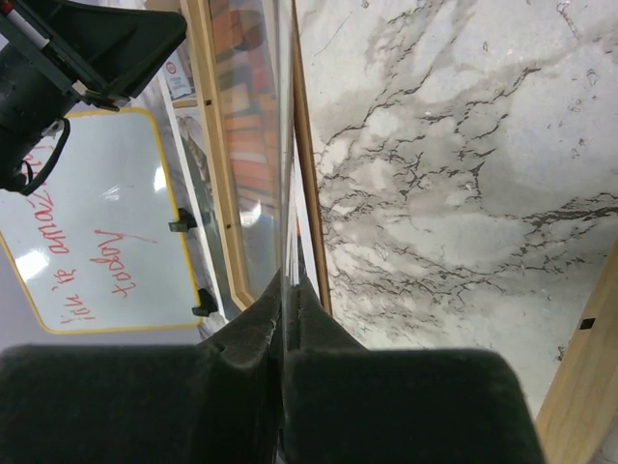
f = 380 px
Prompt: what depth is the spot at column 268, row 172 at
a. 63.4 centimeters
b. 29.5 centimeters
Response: b

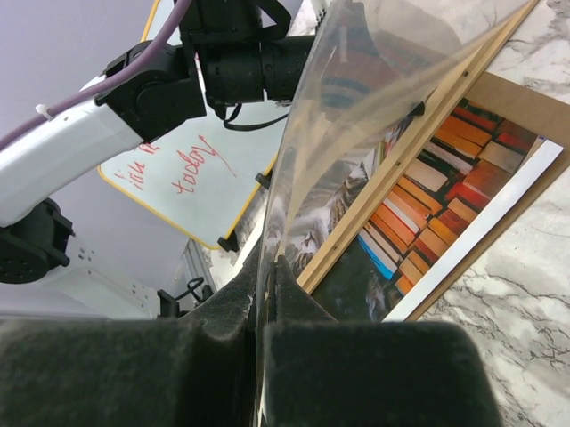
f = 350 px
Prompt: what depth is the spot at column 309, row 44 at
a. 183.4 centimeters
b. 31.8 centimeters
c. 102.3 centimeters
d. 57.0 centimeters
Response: b

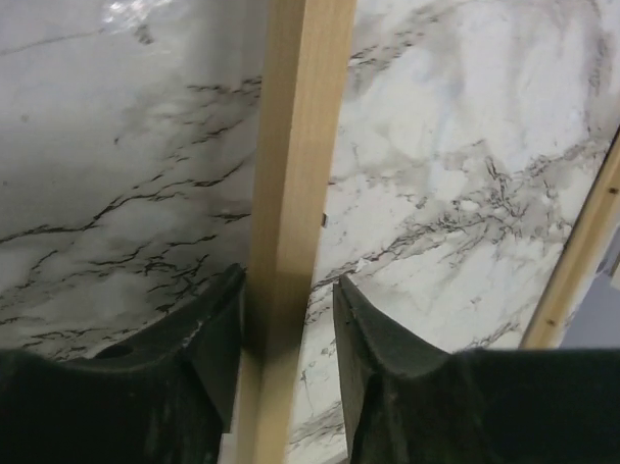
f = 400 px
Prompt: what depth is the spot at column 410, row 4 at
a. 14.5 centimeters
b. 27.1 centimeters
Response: a

